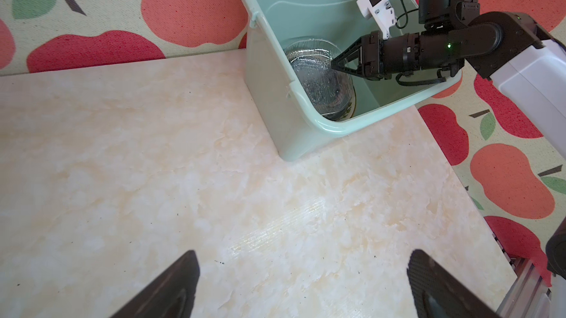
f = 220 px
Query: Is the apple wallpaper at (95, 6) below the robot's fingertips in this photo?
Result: No.
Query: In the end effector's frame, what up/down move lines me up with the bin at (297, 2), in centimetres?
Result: Shift 11.4 cm up.
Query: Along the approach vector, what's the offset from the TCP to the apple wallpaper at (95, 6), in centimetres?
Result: 29.9 cm in the pointing direction.
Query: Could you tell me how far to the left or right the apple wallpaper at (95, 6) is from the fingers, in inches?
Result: 11.7 in to the left, roughly.
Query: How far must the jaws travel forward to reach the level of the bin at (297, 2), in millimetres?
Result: 378 mm or so.
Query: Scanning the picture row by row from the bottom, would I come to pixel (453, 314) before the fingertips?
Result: Yes.
